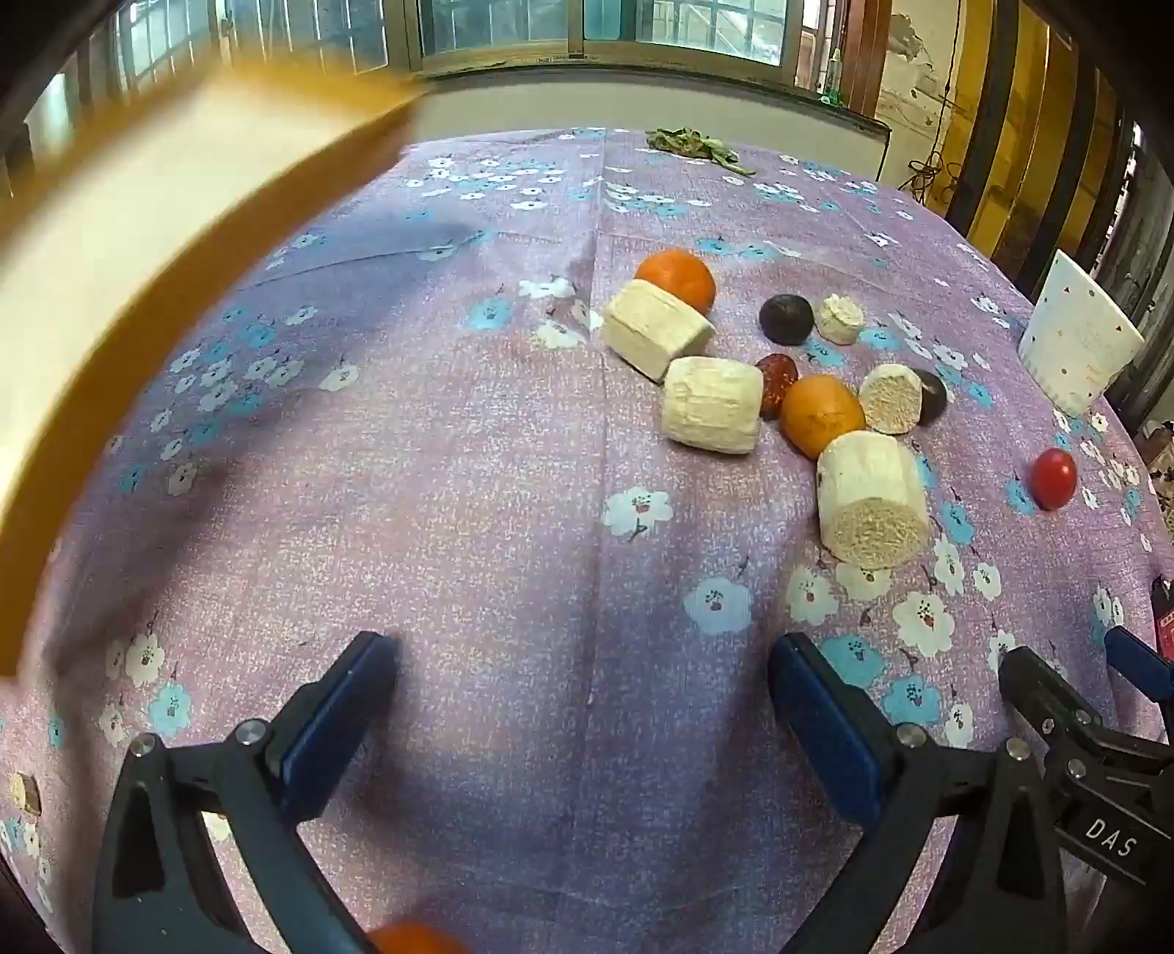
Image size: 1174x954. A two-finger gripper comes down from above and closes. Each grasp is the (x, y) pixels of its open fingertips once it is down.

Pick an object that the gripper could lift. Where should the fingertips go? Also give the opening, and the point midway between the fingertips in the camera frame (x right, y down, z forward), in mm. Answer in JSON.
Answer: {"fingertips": [[621, 416], [779, 443]], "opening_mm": 54, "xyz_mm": [40, -25, 141]}

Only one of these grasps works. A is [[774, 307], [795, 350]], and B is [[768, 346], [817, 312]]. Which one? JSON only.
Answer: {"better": "A", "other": "blocked"}

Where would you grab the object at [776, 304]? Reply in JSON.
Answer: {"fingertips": [[740, 296], [814, 365]]}

